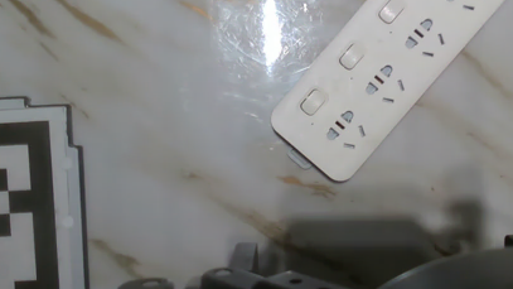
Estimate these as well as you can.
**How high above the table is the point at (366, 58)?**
Approximately 2.8 cm.

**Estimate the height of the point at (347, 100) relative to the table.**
Approximately 2.9 cm.

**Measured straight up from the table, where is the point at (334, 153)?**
Approximately 2.9 cm.

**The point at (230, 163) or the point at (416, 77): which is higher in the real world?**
The point at (416, 77).

